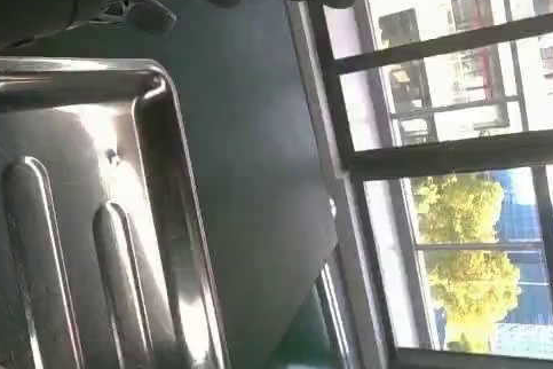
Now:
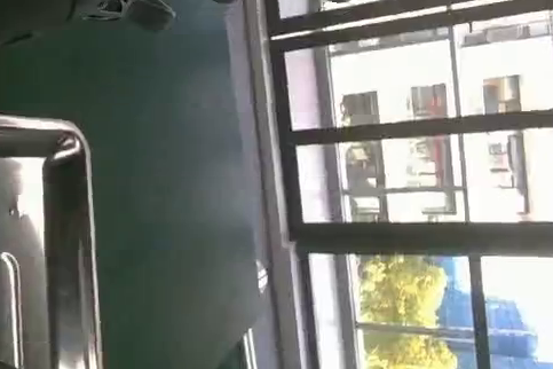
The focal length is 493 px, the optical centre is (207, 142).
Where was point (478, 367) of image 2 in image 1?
[547, 277]
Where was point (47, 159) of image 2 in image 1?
[137, 101]
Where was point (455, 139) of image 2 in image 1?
[503, 47]
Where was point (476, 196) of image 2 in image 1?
[531, 105]
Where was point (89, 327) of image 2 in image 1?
[201, 265]
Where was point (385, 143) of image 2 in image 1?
[428, 62]
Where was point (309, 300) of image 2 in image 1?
[364, 228]
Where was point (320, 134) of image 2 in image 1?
[361, 60]
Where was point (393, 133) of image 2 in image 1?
[436, 50]
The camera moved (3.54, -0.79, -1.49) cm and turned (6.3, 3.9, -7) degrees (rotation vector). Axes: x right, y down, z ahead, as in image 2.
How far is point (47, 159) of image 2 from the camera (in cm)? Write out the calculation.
Match in image 1: (137, 101)
Lens distortion: small
With the camera's turn undone = (137, 101) rotated by (-6.3, -3.9, 7) degrees = (105, 145)
Shift in x = 105 - 47 = 58 px
Pixels from centre = 105 - 207 = -102 px
Depth = (focal length * move right - pixels from centre * move ahead) / shift = (493 * 3.54 - (-102) * (-1.49)) / 58 = (1745.22 - 151.98) / 58 = 1593.24 / 58 = 27.5 cm
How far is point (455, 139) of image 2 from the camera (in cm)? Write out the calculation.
Match in image 1: (503, 47)
Lens distortion: small
With the camera's turn undone = (503, 47) rotated by (-6.3, -3.9, 7) degrees = (462, 137)
Shift in x = 462 - 455 = 7 px, too small to triangulate
Depth ≈ 239.6 cm
